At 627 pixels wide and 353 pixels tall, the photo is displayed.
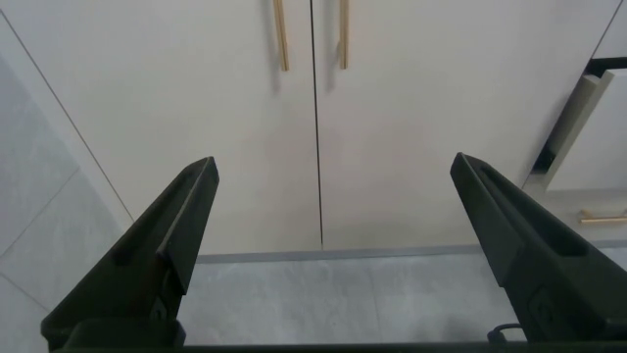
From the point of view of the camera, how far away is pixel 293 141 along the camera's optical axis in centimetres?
53.9

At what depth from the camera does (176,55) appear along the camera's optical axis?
1.438 feet

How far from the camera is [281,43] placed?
40.6 cm

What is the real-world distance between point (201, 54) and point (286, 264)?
1.839 ft

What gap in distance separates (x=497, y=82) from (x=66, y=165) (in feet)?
2.315

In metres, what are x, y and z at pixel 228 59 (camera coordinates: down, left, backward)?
(-0.172, 0.114, -0.443)

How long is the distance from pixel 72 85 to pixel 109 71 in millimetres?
65

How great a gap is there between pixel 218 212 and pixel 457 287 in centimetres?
58.1

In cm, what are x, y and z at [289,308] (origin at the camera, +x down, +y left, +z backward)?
(29.3, 5.1, -75.2)

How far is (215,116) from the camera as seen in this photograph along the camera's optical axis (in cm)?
50.3

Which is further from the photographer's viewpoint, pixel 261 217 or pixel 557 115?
pixel 261 217

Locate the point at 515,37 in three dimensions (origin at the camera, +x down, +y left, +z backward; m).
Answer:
(-0.197, -0.277, -0.428)

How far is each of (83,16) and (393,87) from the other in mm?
424

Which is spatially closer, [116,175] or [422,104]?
[422,104]

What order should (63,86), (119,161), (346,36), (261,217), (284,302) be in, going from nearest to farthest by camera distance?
1. (346,36)
2. (63,86)
3. (119,161)
4. (261,217)
5. (284,302)

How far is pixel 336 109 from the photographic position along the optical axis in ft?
1.634

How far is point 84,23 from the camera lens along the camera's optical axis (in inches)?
16.10

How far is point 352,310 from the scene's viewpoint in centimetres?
73.7

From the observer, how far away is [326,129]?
0.525 m

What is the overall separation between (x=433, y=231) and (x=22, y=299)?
73.3 cm

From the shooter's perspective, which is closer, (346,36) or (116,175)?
(346,36)

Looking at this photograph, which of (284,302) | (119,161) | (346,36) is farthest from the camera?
(284,302)

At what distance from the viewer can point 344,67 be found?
17.16 inches
